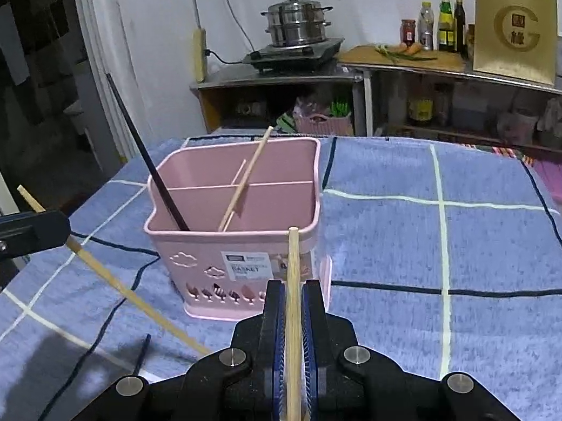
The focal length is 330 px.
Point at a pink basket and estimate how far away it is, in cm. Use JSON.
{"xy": [221, 272], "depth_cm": 27.2}
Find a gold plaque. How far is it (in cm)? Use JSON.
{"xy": [515, 21], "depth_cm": 72.8}
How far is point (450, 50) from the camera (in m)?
1.190
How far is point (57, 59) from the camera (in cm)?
234.6
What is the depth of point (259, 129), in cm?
145.0
